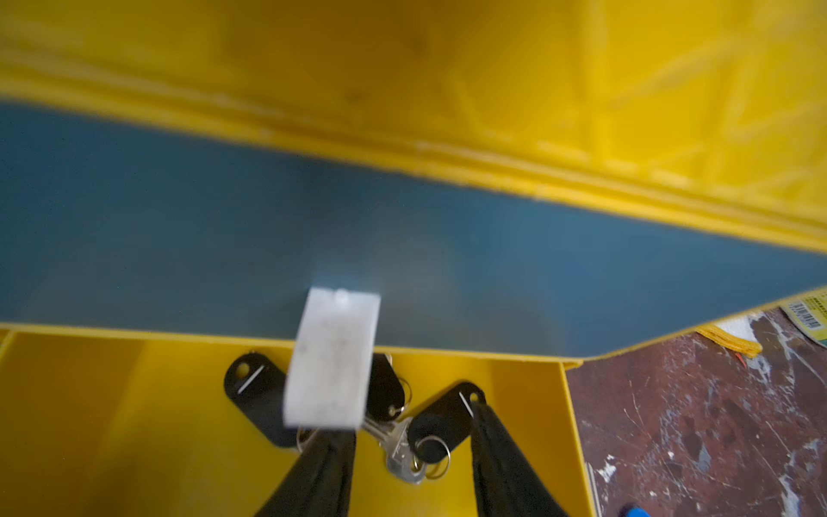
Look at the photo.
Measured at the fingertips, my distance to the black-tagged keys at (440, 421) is 0.068 meters.
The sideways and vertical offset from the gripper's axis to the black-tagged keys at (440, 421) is 0.015 meters to the right and 0.054 meters down.
